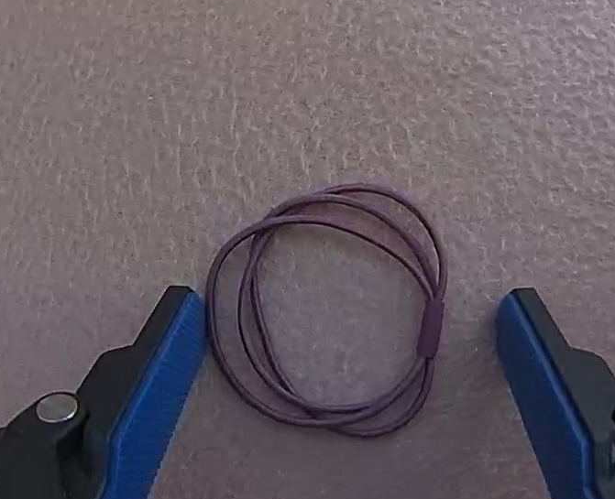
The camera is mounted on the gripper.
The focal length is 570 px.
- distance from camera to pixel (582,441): 7.2 centimetres
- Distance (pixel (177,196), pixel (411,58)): 6.5 centimetres
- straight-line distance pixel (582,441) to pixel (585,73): 9.5 centimetres
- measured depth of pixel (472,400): 12.1 centimetres
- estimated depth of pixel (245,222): 12.8 centimetres
